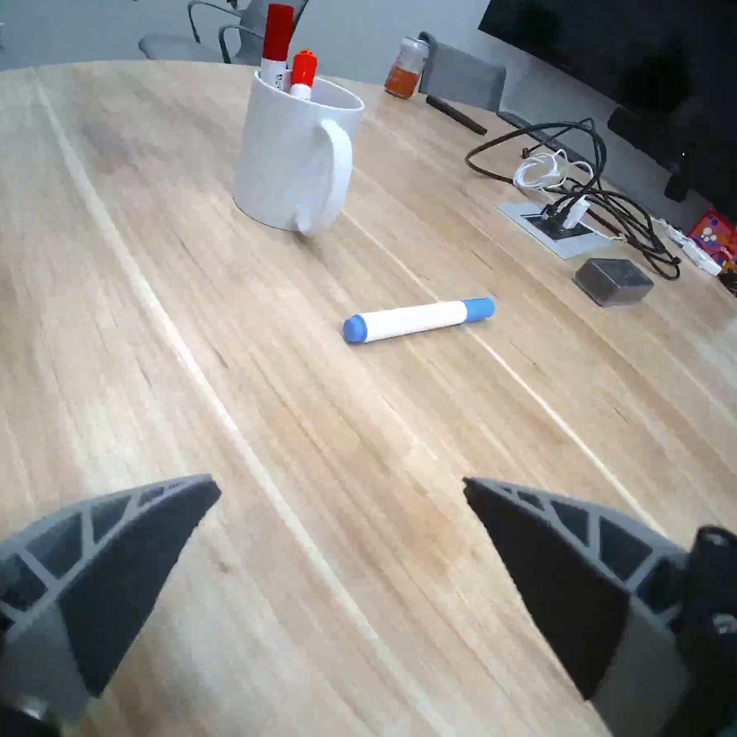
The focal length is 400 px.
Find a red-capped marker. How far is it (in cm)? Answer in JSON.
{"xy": [305, 61], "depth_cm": 27.6}
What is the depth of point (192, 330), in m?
0.219
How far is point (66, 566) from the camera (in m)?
0.067
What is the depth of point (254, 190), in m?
0.295
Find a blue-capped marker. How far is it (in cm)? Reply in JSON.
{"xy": [364, 327], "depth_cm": 24.3}
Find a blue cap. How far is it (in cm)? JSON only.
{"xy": [478, 307], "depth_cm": 30.2}
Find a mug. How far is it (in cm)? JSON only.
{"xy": [294, 167], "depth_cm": 27.3}
